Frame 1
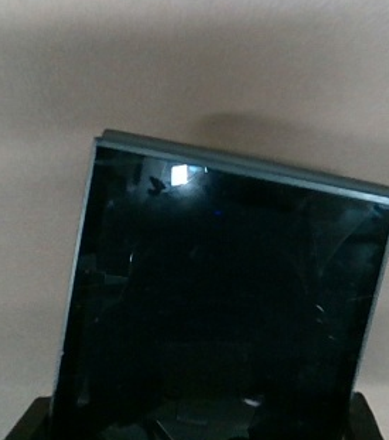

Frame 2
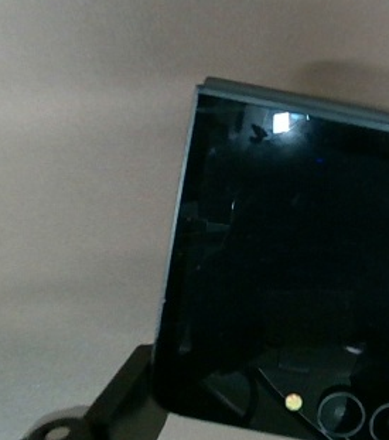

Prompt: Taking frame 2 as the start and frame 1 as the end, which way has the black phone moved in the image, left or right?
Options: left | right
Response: left

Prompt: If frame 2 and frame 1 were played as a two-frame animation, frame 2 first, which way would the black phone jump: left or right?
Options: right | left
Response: left

